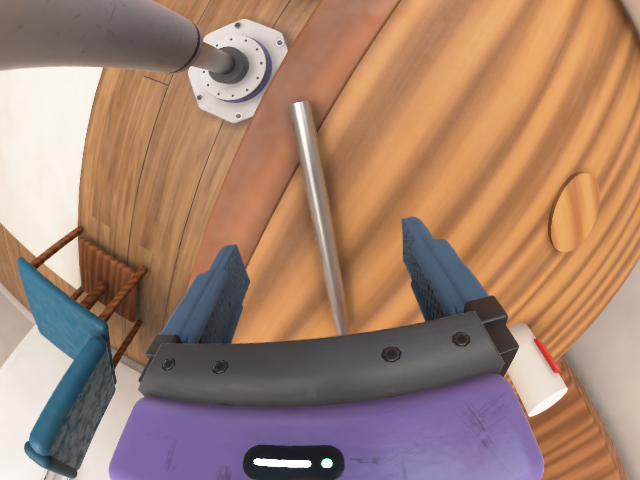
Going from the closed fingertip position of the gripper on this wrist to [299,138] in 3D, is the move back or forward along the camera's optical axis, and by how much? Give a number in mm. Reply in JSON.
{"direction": "forward", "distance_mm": 21}

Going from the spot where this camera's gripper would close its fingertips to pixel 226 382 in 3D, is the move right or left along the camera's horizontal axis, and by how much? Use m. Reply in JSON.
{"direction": "left", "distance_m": 0.023}

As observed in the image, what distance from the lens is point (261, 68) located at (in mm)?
681

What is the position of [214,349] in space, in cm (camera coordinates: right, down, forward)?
(-3.0, 3.1, 6.6)

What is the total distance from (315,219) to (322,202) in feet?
0.049

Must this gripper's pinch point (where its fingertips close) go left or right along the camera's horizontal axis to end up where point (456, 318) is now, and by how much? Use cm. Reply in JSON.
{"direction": "right", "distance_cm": 3.5}

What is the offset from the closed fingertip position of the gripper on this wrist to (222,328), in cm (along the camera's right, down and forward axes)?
(-4.6, 3.4, -3.9)

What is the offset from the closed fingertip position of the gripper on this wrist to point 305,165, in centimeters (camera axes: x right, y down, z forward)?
(-1.1, -6.0, 3.0)

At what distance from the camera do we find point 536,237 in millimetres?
226

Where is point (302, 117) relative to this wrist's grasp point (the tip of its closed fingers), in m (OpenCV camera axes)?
(-0.012, -0.090, 0.013)

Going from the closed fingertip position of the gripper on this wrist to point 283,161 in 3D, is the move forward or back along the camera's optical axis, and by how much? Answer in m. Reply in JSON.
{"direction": "forward", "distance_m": 0.043}

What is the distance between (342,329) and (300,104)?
0.685ft

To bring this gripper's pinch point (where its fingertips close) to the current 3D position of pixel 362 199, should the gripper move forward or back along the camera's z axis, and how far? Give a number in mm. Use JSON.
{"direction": "forward", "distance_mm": 59}

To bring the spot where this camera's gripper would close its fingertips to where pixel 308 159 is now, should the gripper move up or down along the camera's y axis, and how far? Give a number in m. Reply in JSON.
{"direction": "up", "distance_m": 0.063}

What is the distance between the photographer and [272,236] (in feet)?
0.750

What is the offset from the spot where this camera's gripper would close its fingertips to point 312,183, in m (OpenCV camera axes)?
(-0.006, -0.048, 0.035)

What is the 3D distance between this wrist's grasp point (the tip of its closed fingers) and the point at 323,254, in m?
0.065

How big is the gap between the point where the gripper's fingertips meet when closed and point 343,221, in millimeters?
74

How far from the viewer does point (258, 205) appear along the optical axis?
0.213 m
